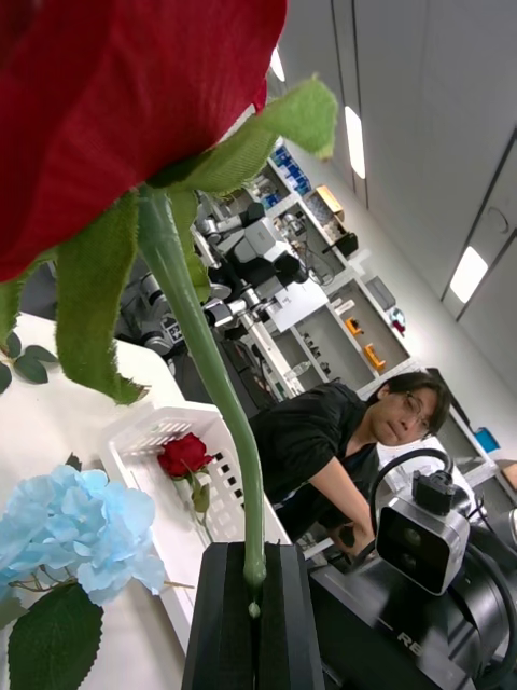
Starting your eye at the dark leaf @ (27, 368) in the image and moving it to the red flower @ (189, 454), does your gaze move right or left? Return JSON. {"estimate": "right"}
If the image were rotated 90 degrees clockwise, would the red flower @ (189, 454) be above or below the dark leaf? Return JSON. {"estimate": "below"}
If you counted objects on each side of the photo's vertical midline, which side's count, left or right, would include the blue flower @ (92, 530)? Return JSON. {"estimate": "left"}
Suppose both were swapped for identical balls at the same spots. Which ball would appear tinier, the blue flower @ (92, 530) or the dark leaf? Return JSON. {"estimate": "the dark leaf"}
